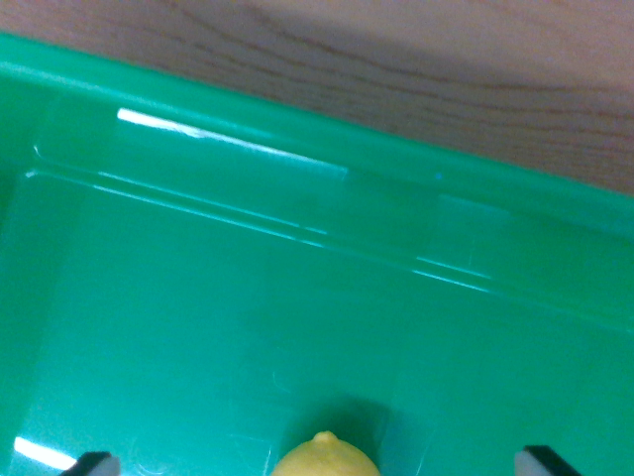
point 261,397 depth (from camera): 11.4 in
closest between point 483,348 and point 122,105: Point 122,105
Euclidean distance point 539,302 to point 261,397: 5.5 in
